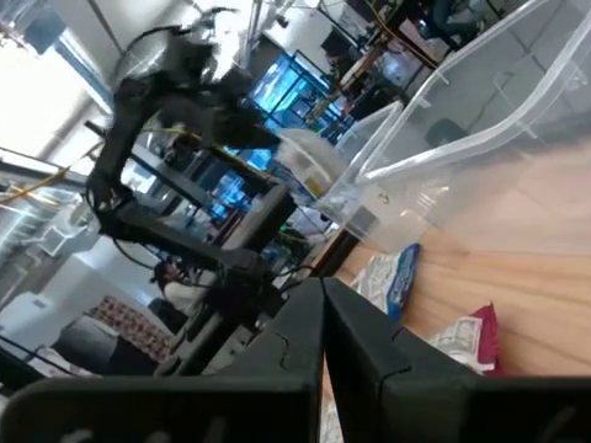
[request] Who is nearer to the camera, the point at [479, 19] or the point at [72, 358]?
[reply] point at [479, 19]
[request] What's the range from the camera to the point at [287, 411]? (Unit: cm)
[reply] 3.5
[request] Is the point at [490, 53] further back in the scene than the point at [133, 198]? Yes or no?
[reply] no
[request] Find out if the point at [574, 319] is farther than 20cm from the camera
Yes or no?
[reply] yes
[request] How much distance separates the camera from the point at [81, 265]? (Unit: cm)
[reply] 488.9
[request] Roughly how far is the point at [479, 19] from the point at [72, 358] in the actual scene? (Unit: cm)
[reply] 556.3
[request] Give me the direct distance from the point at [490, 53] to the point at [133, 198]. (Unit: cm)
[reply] 62.6
